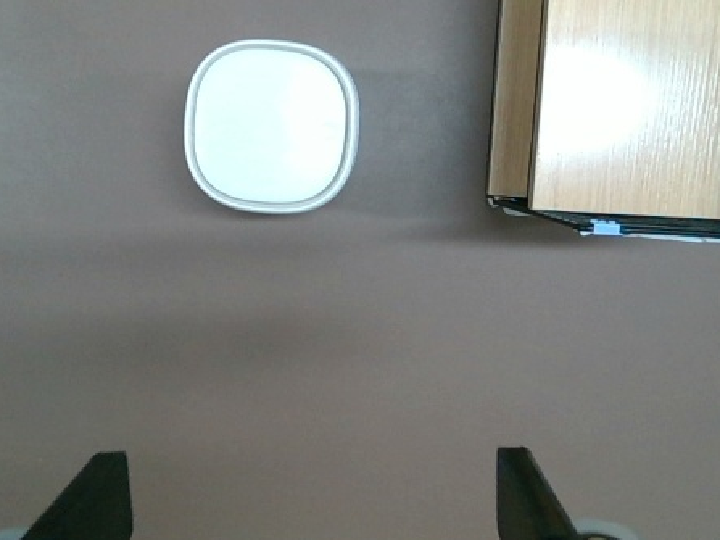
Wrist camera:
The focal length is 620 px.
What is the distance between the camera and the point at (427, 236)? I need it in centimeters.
61.7 centimeters
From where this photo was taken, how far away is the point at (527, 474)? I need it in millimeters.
124 millimeters
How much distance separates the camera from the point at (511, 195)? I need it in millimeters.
594 millimeters
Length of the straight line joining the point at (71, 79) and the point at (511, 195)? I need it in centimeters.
43.9 centimeters
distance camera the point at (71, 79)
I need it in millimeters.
586 millimeters
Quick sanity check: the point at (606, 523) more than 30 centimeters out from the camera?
yep
